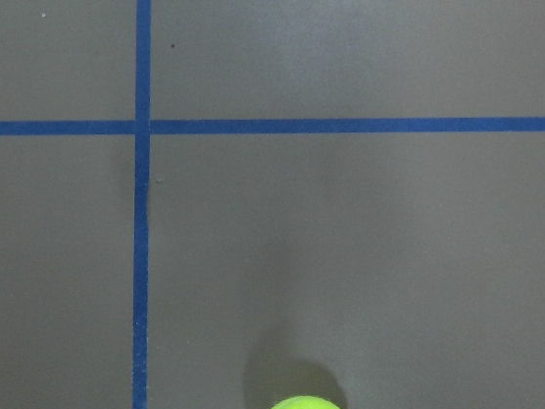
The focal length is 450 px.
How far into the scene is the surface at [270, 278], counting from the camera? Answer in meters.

~0.312 meters

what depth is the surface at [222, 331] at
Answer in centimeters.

~31.1 centimeters

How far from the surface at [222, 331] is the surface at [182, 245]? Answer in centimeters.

~6.4 centimeters

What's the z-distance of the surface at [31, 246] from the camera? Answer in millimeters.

~314 millimeters

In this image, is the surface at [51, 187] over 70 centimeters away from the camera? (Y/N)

N

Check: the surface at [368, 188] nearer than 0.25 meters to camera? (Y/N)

N

